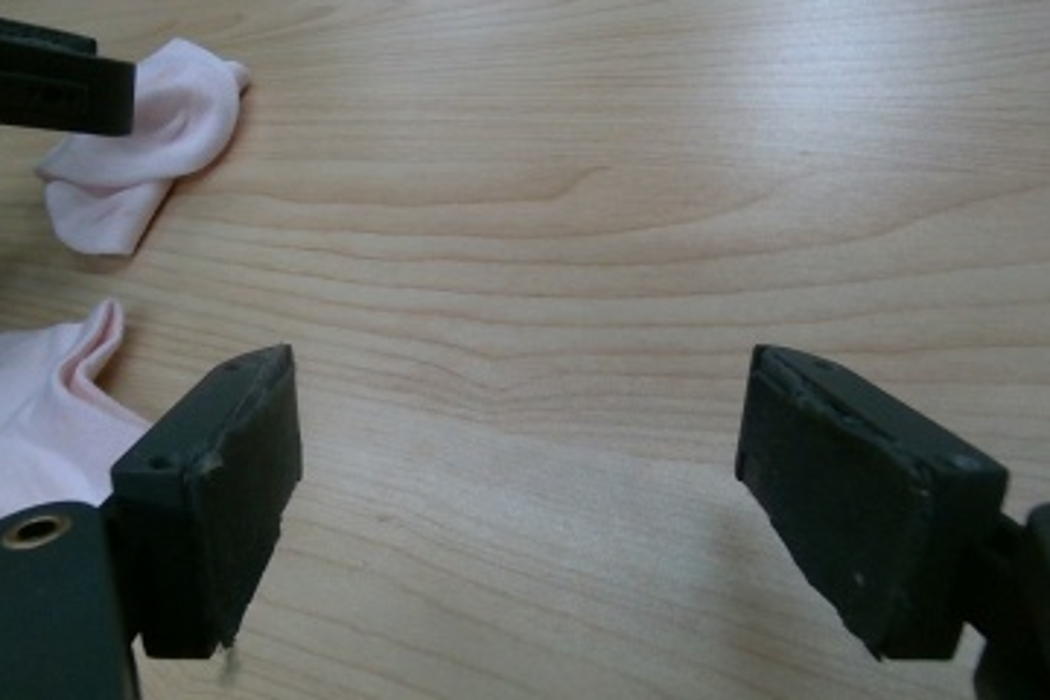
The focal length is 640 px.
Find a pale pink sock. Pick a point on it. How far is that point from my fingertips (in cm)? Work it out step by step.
Where the fingertips would meet: at (518, 386), depth ≈ 11.2 cm
Pale pink sock: at (112, 176), depth ≈ 22.4 cm
Ahead = object depth - fingertip depth = 22.4 - 11.2 = 11.2 cm
Right of the fingertips ≈ -13.5 cm
Down from the fingertips ≈ -6.8 cm
Total distance = sqrt(ahead^2 + right^2 + down^2) = sqrt(11.2^2 + (-13.5)^2 + (-6.8)^2) = 18.8 cm
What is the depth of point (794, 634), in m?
0.109
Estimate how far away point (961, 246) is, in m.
0.140
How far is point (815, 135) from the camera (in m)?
0.168
